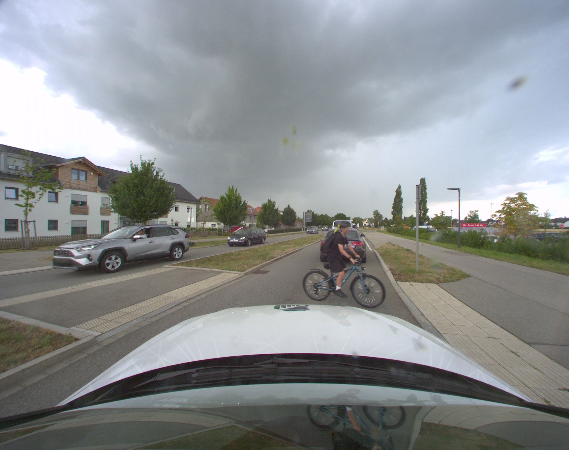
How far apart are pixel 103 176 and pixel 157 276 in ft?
104

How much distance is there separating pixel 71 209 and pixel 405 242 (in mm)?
34884

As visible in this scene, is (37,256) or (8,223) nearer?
(37,256)

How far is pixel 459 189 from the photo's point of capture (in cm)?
1403

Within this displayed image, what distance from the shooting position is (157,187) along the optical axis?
16051 mm

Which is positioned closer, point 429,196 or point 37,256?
point 37,256

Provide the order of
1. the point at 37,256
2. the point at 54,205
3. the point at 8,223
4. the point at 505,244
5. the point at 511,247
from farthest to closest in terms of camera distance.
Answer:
the point at 54,205, the point at 8,223, the point at 505,244, the point at 511,247, the point at 37,256

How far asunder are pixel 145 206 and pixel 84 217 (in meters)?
16.0

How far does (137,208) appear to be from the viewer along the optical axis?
607 inches

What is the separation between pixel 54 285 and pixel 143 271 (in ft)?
7.04

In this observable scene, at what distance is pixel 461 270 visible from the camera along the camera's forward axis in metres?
6.47

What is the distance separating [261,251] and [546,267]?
11.5 metres

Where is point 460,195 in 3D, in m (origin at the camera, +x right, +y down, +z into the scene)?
(11.27, -1.82, 14.00)

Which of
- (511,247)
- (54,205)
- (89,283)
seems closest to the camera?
(89,283)

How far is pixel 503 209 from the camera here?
56.7ft

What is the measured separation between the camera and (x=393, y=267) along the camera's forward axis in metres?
6.92

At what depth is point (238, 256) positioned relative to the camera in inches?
395

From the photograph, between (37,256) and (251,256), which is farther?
(37,256)

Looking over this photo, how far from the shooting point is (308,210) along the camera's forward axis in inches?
2887

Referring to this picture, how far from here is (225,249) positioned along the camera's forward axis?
14651 millimetres

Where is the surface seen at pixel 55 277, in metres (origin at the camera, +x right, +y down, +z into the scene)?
(-7.29, 1.65, 6.66)

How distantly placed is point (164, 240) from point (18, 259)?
29.0ft

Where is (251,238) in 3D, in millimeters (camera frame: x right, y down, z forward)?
(-2960, 1143, 17077)
